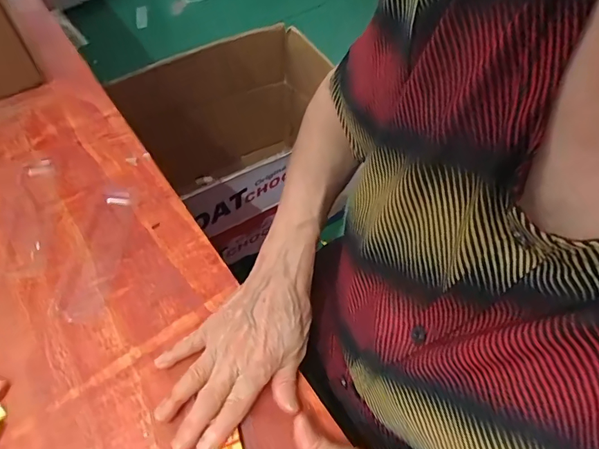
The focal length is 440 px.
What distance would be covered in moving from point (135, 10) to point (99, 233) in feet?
6.03

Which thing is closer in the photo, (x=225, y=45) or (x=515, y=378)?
(x=515, y=378)

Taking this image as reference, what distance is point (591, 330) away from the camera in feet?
0.63

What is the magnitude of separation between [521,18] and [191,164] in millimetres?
1085

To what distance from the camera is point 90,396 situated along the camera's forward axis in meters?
0.34

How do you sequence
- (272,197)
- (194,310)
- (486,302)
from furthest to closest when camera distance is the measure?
(272,197), (194,310), (486,302)

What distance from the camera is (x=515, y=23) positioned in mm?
205

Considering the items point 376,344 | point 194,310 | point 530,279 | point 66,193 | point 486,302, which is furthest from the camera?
point 66,193

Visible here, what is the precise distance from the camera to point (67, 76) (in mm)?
533

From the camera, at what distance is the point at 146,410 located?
0.34 m

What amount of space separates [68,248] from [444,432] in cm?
35.5

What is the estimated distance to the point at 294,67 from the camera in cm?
114.6

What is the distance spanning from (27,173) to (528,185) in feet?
1.51

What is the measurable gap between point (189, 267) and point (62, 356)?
12.4 cm

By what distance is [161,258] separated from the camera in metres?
0.41

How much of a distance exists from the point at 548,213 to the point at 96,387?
0.34 meters

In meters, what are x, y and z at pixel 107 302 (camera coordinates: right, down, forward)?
(-0.168, 0.069, 0.380)

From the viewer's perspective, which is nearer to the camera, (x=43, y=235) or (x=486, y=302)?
(x=486, y=302)

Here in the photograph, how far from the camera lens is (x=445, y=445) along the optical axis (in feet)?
0.92

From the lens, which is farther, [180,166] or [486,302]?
[180,166]

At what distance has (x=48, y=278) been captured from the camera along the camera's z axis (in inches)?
15.35

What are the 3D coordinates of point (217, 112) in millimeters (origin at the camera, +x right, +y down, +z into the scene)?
(-217, -296, 1153)

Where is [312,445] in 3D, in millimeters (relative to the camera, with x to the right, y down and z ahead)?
(10, 158, 309)
